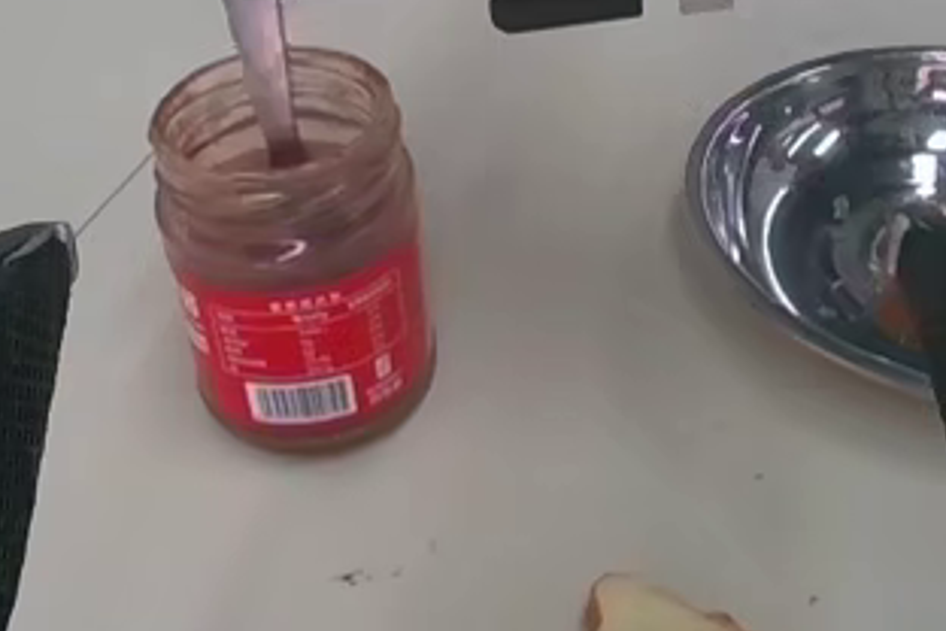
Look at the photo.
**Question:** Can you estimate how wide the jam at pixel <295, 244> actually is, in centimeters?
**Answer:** About 5.2 centimeters.

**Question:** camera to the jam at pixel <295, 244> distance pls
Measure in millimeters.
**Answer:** About 237 millimeters.

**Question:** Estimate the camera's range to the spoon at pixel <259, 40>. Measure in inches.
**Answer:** About 9.2 inches.

